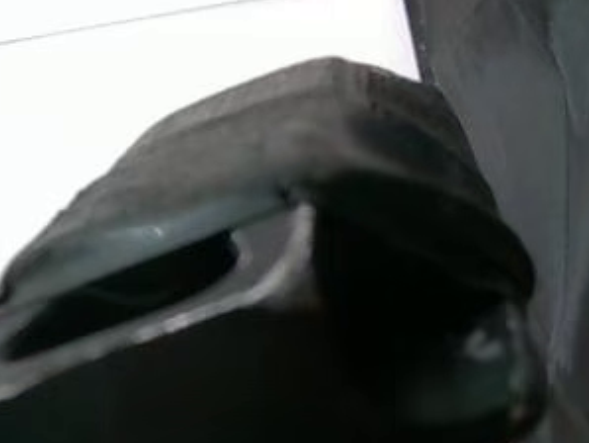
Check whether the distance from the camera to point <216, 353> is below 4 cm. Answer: No.
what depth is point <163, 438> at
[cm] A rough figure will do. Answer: About 6 cm.
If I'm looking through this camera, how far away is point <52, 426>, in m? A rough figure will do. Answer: Roughly 0.06 m.
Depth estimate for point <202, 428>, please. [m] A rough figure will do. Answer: That's 0.06 m.
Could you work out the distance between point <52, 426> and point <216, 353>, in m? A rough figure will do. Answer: 0.01 m or so.
